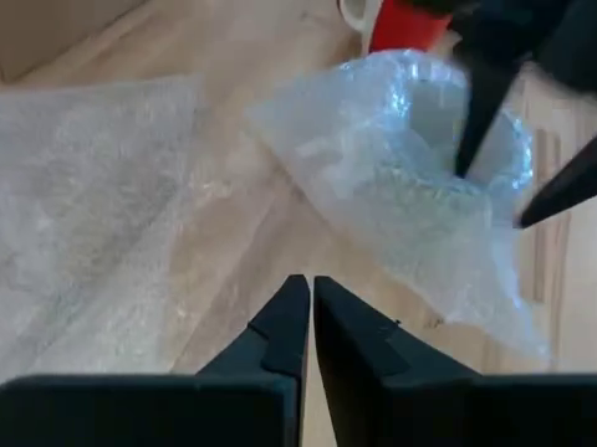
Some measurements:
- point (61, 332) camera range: 9 in.
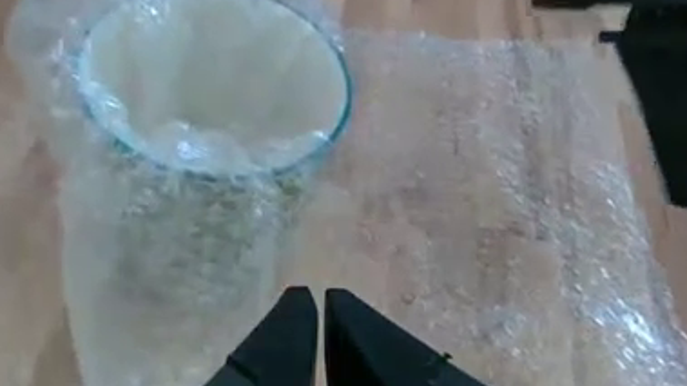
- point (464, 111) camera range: 14 in.
